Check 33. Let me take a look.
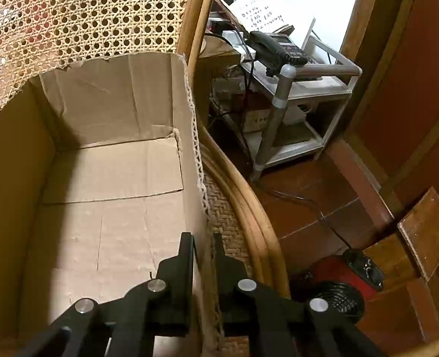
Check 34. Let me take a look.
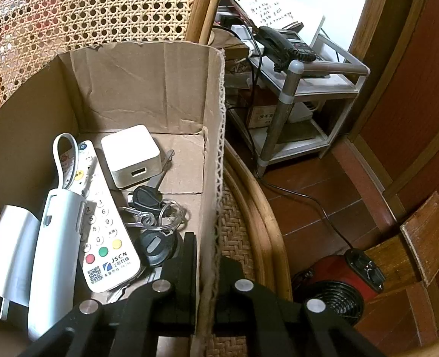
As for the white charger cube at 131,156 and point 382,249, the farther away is point 382,249.
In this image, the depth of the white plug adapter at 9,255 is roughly 0.093 metres.
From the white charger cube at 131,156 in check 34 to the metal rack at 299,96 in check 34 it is 0.462 metres.
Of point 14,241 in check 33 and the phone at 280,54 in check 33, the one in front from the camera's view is point 14,241 in check 33.
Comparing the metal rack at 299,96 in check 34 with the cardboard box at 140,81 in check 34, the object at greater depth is the metal rack.
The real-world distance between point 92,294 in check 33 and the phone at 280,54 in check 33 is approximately 0.570 metres.
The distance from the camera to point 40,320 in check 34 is 0.089 metres.
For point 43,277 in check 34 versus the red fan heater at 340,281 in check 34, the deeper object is the red fan heater at 340,281 in check 34.
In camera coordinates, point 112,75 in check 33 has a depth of 0.185 metres.
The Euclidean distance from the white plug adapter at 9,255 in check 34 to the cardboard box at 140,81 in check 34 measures 0.181 metres.
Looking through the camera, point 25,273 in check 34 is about 0.101 metres away.
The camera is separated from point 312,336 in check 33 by 0.056 metres.
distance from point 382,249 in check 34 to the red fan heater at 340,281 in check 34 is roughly 0.200 metres
